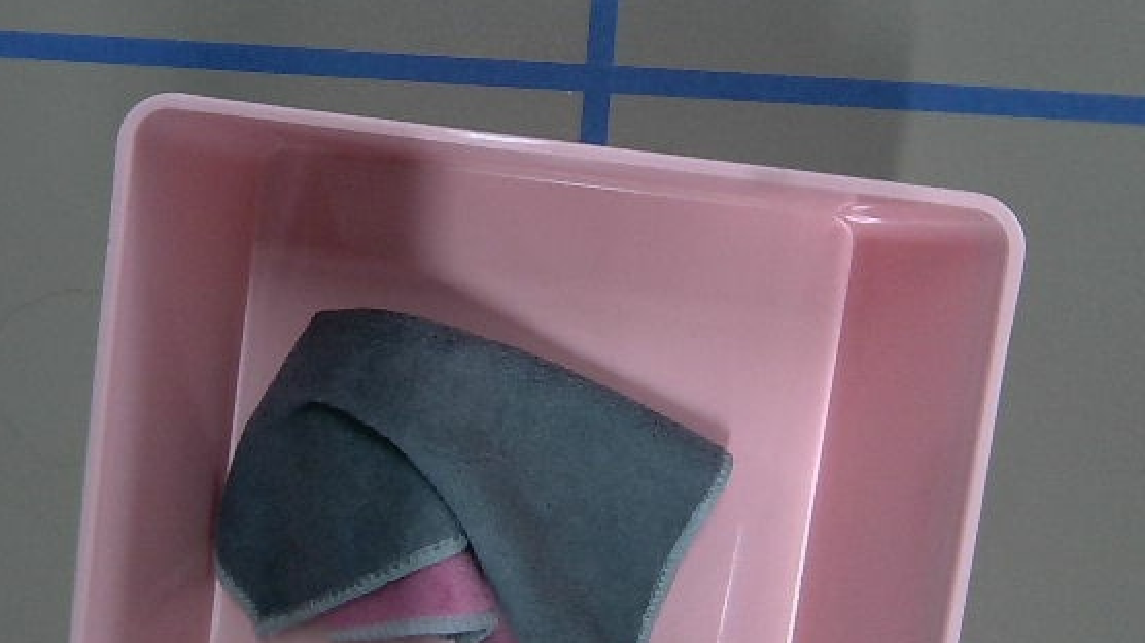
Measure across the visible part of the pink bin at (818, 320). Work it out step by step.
Actual size ≈ 24.5 cm
Opposite edges: (92, 411), (978, 498)
Size in pixels = √((978 - 92)² + (498 - 411)²) = 890 px
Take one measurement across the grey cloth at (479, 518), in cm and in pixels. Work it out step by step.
Actual size ≈ 17.0 cm
Opposite edges: (239, 441), (670, 580)
Size in pixels = √((670 - 239)² + (580 - 441)²) = 453 px
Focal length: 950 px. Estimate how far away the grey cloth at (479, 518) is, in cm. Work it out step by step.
Distance from the camera = focal length × actual size / size in pixels = 950 × 17.0 / 453 = 35.7 cm
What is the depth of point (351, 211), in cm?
35.9
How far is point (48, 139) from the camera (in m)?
0.37
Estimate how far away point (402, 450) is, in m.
0.33
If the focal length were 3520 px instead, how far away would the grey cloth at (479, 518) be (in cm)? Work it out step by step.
Distance from the camera = focal length × actual size / size in pixels = 3520 × 17.0 / 453 = 132.1 cm
